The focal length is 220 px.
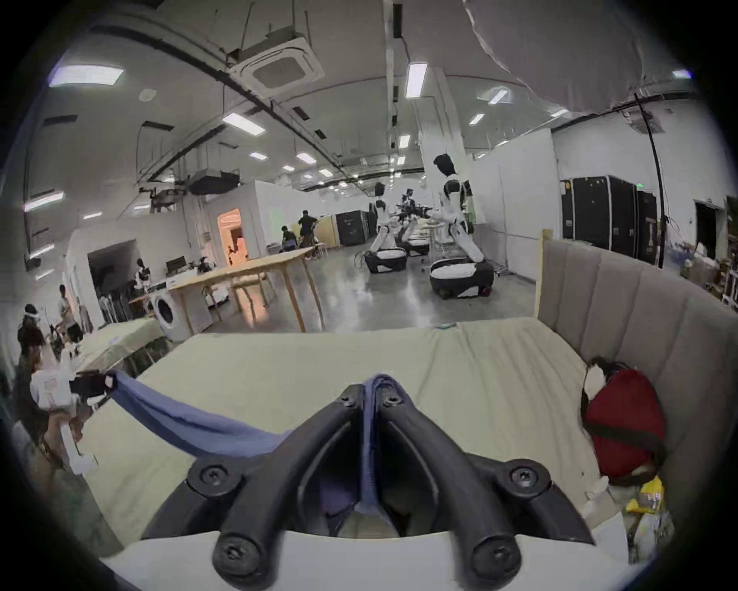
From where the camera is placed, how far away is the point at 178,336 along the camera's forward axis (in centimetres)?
206.8

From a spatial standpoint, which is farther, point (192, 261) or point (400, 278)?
point (192, 261)

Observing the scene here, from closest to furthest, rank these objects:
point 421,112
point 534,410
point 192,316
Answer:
point 534,410, point 192,316, point 421,112

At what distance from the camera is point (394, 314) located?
218.6cm

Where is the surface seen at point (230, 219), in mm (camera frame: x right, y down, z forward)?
(-4921, -2710, 6400)

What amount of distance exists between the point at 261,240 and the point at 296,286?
11.800 feet

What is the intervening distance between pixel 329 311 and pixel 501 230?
2599 millimetres

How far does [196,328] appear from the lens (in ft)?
7.402

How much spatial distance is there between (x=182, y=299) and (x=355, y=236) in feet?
20.997

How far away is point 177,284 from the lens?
1.913 metres

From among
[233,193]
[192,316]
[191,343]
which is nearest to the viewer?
[191,343]

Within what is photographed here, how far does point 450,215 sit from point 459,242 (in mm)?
349

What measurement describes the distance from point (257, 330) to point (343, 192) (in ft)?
22.096

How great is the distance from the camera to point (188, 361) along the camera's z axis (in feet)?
2.793

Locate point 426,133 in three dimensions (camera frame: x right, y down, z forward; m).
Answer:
(1.474, -4.174, 4.494)

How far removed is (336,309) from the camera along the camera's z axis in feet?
8.586

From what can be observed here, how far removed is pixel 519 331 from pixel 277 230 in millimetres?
7722

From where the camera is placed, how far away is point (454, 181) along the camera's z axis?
5.994ft

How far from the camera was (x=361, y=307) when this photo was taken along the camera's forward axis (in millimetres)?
2532

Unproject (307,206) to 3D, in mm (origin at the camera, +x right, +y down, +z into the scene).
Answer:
(-2415, -3520, 7887)

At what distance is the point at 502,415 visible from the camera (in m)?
0.404

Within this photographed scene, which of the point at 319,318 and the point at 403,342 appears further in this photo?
the point at 319,318

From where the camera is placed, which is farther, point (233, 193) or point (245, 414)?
point (233, 193)
